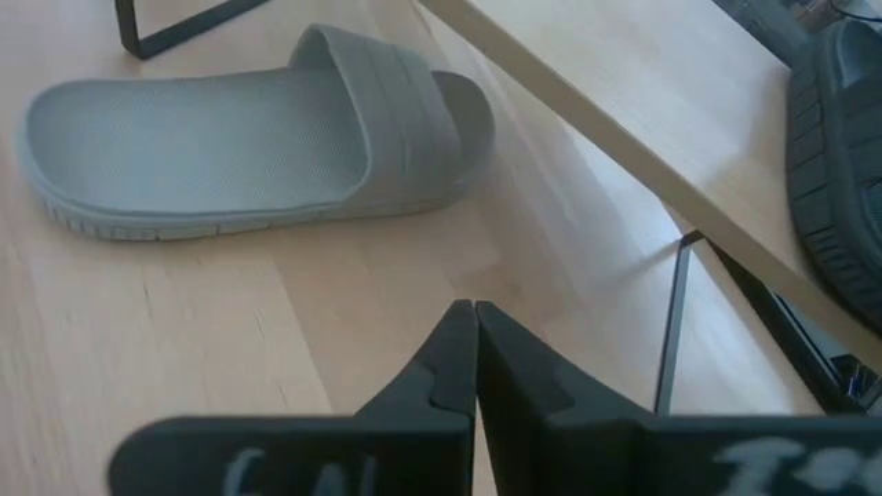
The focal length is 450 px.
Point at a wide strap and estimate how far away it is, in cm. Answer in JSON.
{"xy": [408, 128], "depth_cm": 24.3}
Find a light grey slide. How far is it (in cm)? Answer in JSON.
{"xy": [347, 135], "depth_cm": 25.7}
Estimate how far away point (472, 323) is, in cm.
8.9
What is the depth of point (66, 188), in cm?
18.6
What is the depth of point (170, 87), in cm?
22.7
